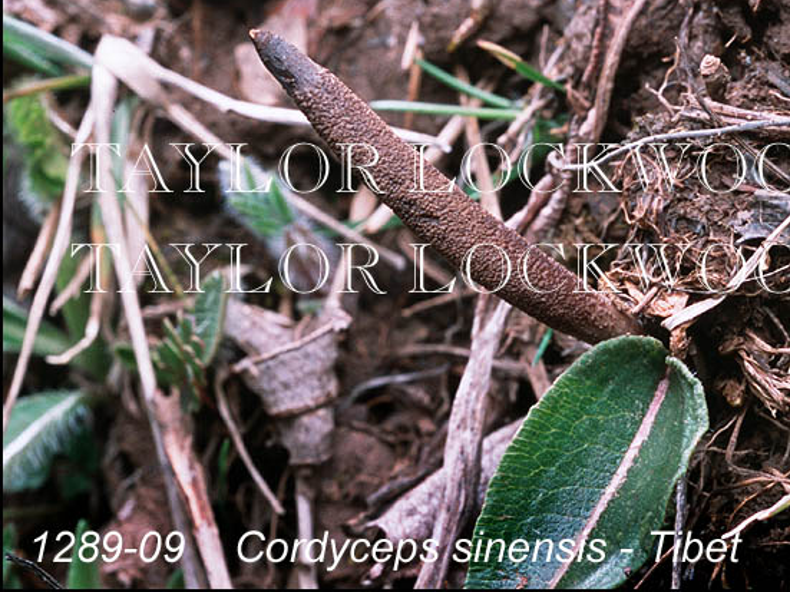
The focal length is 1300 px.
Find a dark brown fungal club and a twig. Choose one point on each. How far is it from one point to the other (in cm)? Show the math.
Dark brown fungal club: pixel (442, 202), depth ≈ 10.2 cm
Twig: pixel (131, 294), depth ≈ 13.1 cm
Offset across the image ≈ 3.3 cm
Depth offset = 13.1 − 10.2 = 2.9 cm
Total distance = √(offset across the image² + depth offset²) = √(3.3² + 2.9²) = 4.4 cm
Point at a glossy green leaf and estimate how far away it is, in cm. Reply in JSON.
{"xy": [589, 472], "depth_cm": 10.5}
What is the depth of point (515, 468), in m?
0.104
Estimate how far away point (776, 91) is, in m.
0.114
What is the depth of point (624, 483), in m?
0.104
